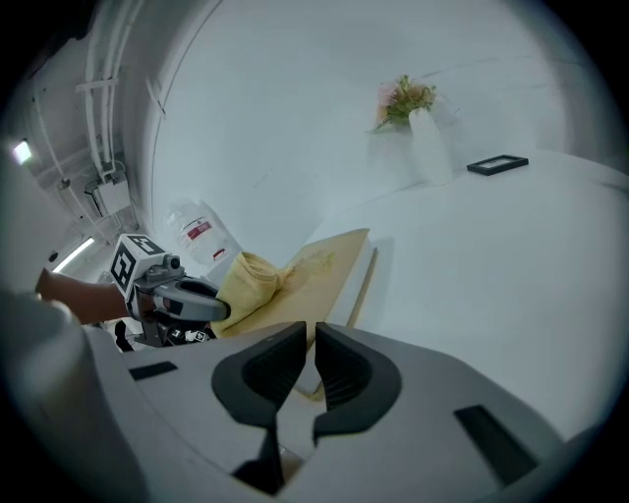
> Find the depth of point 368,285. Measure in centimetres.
19.4 centimeters.
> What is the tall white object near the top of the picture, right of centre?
It is a white vase holding flowers.
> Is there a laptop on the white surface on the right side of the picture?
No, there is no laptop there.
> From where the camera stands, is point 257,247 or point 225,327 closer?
Point 225,327.
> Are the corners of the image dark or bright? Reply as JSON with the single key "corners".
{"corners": "dark"}
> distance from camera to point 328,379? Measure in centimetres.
7.8 centimeters.
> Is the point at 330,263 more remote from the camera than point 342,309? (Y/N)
Y.
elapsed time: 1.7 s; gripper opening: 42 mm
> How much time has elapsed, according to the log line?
1.7 seconds
